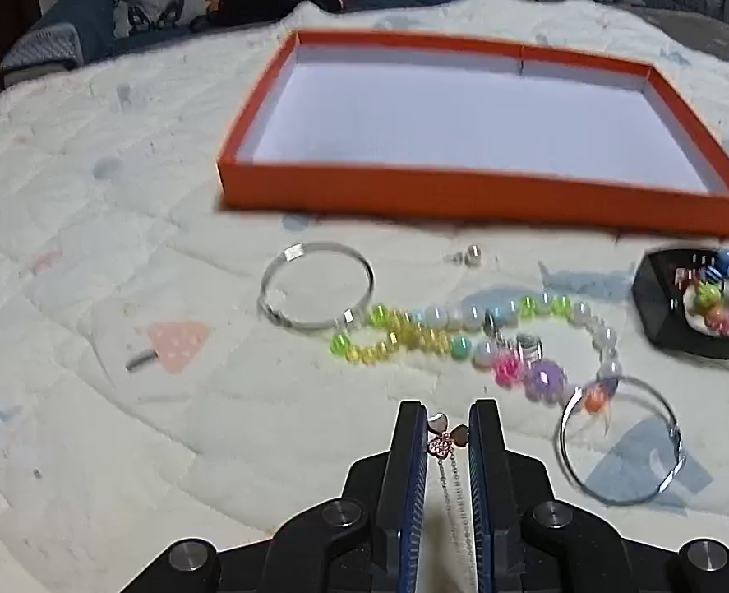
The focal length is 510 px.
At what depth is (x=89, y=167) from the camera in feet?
0.98

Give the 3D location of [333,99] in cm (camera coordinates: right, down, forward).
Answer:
(-2.5, -13.7, 33.6)

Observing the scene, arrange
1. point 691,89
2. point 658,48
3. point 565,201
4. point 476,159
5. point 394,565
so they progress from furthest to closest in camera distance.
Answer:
point 658,48 → point 691,89 → point 476,159 → point 565,201 → point 394,565

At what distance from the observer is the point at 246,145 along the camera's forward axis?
277 millimetres

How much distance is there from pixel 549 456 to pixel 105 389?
6.93 inches

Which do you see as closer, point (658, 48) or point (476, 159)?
point (476, 159)

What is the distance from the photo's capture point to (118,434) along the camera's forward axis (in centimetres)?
17.6

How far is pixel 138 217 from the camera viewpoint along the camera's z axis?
0.855 ft

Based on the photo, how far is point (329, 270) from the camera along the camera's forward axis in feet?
0.75

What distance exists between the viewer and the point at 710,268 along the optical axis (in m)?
0.21

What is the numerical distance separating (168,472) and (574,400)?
0.15 meters

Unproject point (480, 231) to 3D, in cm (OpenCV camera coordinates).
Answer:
(5.7, -3.2, 24.7)

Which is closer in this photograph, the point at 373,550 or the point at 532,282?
the point at 373,550

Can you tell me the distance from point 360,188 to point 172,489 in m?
0.16

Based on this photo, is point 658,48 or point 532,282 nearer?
point 532,282

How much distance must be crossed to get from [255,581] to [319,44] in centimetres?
38.2

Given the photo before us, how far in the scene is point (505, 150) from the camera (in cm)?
29.2

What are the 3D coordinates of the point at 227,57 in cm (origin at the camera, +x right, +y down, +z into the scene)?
(-12.9, -20.7, 40.3)

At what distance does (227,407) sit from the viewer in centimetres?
18.4

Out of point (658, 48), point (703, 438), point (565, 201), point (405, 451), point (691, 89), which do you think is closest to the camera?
point (405, 451)

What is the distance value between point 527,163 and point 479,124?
0.162 feet

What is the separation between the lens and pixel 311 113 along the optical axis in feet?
1.06

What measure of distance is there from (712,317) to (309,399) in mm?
182
